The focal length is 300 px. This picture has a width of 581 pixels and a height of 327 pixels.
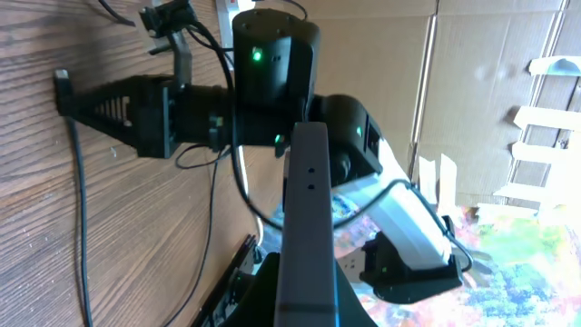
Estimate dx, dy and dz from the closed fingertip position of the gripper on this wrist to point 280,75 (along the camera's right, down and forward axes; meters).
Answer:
(-0.008, -0.107, 0.149)

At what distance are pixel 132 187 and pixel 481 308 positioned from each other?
4.376 ft

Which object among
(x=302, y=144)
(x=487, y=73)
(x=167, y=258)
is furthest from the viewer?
(x=487, y=73)

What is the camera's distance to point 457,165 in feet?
3.156

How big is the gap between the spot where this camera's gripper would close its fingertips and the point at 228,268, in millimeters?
605

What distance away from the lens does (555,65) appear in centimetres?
79.7

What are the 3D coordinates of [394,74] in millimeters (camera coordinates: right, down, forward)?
(318, -275, 907)

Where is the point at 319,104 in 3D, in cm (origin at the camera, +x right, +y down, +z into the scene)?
(2.8, -6.1, 29.8)

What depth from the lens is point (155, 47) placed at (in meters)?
0.257

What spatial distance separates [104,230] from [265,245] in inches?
23.50

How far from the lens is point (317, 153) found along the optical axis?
10.2cm

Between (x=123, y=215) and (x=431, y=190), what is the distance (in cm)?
95.4

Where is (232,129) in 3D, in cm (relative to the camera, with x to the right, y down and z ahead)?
(-5.5, -3.2, 27.5)

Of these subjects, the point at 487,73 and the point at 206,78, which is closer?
the point at 206,78

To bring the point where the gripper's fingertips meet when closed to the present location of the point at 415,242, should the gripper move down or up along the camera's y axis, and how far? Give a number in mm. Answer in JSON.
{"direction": "down", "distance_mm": 62}

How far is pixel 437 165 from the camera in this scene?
3.211ft

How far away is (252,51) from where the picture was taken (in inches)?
8.92

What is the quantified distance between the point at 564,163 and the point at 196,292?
1.079 metres

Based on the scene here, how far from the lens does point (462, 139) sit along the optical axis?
0.927m

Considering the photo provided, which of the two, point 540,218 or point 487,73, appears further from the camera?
point 540,218

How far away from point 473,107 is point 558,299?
0.789 metres

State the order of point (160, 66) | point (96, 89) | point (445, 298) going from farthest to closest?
1. point (445, 298)
2. point (160, 66)
3. point (96, 89)

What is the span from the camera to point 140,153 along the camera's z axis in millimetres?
254

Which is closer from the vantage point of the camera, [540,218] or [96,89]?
[96,89]

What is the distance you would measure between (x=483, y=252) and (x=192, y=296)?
102.4cm

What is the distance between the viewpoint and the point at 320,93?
0.984 meters

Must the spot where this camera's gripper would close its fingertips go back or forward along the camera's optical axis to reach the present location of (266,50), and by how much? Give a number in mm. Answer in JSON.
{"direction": "forward", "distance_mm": 129}
